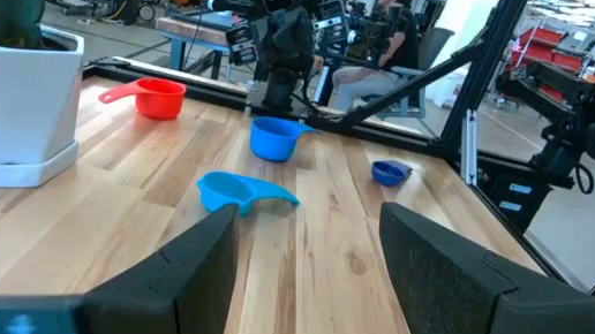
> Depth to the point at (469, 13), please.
3611 millimeters
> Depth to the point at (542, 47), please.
4088 millimeters
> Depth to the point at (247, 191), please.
426 millimeters
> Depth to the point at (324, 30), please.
551 millimeters
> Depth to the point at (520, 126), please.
3811 millimeters
